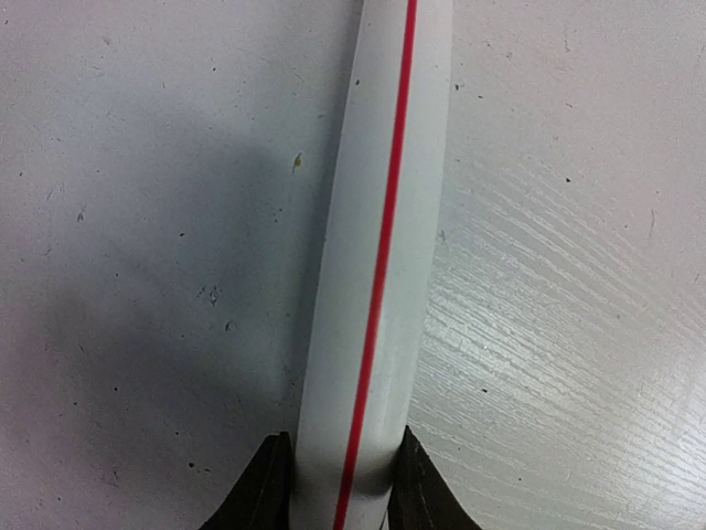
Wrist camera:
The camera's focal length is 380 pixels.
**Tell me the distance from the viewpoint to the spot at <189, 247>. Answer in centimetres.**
9.8 cm

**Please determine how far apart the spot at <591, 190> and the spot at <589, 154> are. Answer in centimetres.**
1.2 cm

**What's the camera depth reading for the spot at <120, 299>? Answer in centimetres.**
9.8 cm

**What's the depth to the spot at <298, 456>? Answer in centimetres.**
8.6 cm

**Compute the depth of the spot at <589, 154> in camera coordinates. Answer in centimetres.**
9.7 cm

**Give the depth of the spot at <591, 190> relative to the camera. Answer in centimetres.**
9.6 cm

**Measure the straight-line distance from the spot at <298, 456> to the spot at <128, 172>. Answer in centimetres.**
9.4 cm

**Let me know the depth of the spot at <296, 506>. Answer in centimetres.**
8.2 cm

